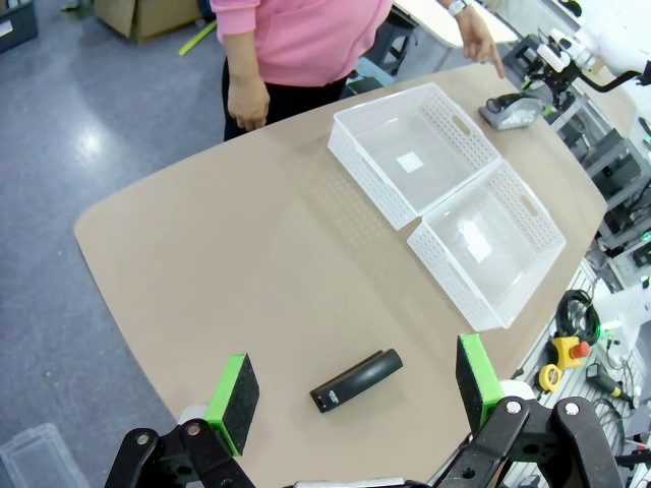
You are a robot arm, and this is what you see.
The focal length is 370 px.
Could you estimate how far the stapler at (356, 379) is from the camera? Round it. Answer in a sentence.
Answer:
It's roughly 0.44 meters from the lens.
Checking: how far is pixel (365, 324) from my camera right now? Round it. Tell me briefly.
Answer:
About 0.52 meters from the camera.
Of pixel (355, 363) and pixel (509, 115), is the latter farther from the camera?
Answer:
yes
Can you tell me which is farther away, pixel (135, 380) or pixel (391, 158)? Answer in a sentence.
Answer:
My answer is pixel (135, 380).
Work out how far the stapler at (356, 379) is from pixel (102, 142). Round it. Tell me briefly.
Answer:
Approximately 1.65 meters.
